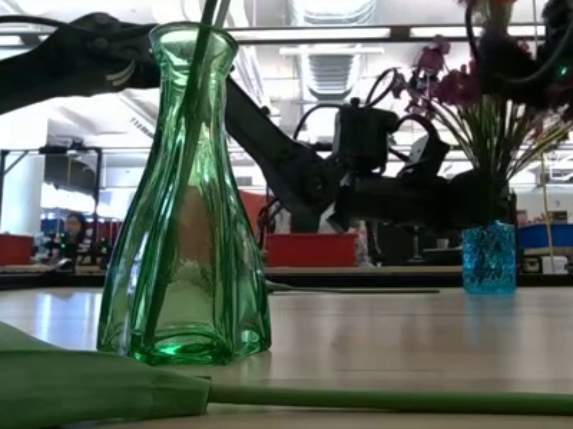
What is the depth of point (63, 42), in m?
0.432
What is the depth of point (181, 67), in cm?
47.6
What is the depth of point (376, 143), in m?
0.539
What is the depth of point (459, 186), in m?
0.502
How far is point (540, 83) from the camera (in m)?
0.511
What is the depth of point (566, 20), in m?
0.487
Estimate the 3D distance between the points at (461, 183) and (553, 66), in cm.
15.8
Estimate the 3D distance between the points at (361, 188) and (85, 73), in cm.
30.2
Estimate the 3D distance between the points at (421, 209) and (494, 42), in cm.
19.4
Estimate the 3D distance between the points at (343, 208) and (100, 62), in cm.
28.6
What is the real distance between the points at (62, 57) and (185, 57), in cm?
11.3
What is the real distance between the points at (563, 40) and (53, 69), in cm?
51.2
